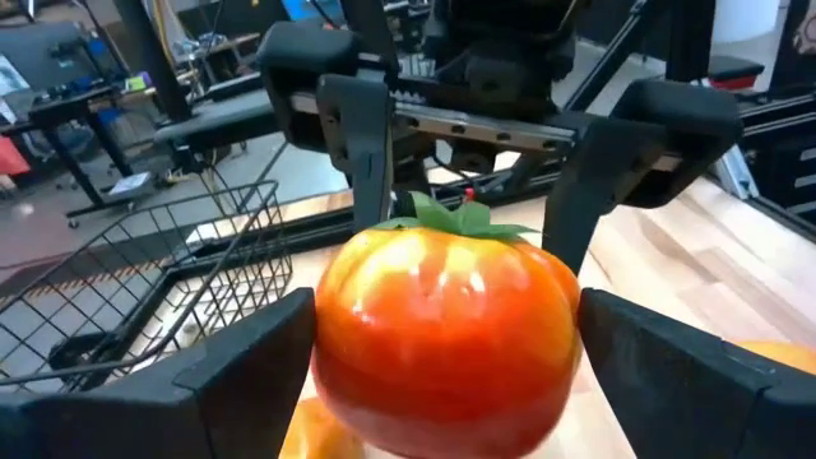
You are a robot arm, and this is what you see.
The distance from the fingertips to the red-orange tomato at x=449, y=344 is 25 millimetres.
